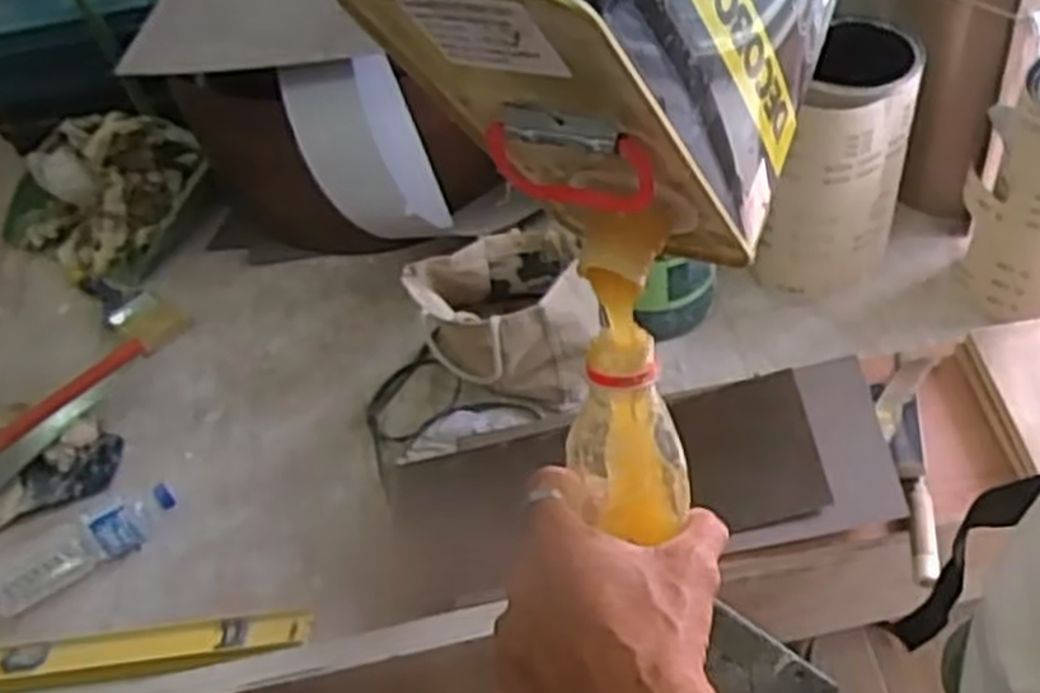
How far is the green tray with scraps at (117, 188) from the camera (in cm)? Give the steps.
Edge pixels: (157, 116), (79, 284)
Actual size ≈ 27.0 cm
Apparent size = √((157 - 79)² + (284 - 116)²) = 185 px
Focal length ≈ 980 px
Depth = focal length × actual size / apparent size = 980 × 27.0 / 185 = 143.0 cm
